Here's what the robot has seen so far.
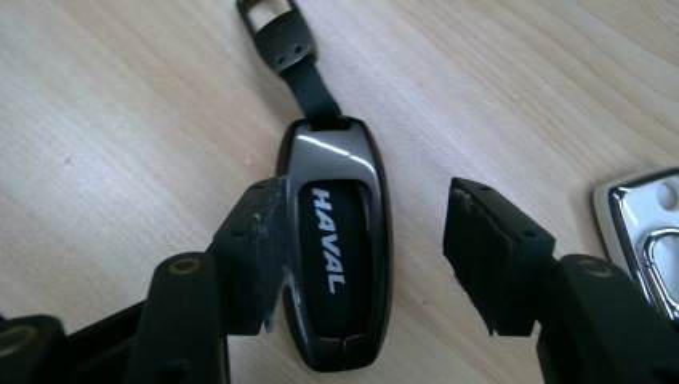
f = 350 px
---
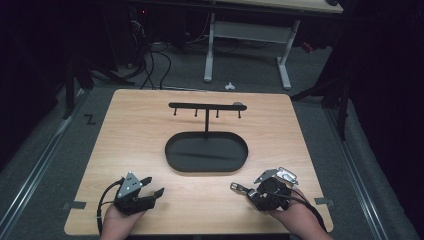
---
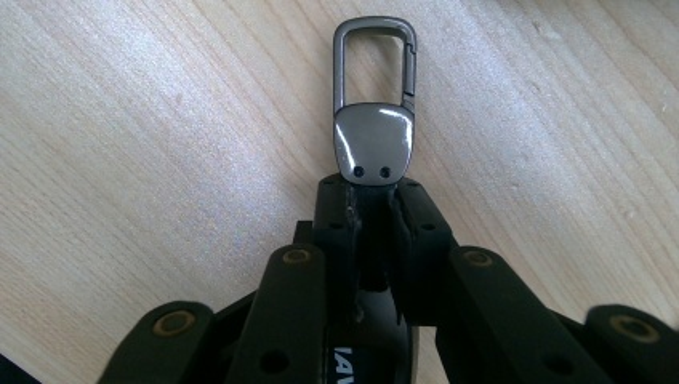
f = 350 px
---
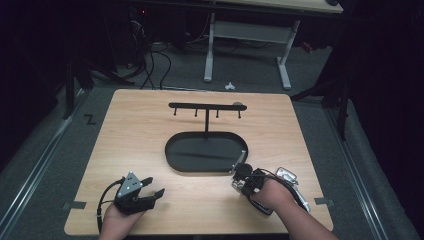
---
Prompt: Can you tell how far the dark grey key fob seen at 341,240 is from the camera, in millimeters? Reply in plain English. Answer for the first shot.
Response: That's 118 mm.

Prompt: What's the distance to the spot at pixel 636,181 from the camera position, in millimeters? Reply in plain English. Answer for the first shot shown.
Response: The depth is 139 mm.

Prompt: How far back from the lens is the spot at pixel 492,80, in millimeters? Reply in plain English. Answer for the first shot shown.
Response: It's about 148 mm away.

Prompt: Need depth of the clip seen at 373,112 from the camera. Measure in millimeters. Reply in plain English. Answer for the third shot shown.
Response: Its depth is about 81 mm.

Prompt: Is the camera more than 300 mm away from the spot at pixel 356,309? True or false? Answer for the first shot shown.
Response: false

